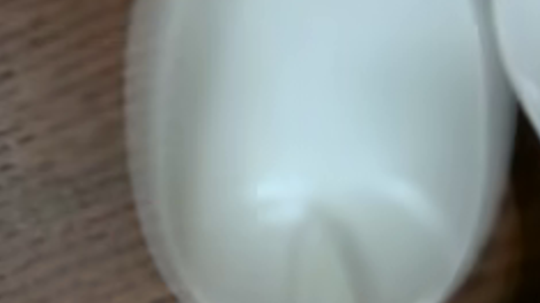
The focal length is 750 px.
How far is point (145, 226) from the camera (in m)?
0.090
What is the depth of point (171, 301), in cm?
9.3
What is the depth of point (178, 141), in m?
0.082
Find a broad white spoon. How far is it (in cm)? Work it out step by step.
Position in the image: (322, 106)
Opposite edges: (132, 171), (504, 171)
Span in the image = 504 − 132 = 372 px
Physical span ≈ 4.3 cm
Depth = focal length × physical span / span in the image = 750 × 4.3 / 372 = 8.7 cm
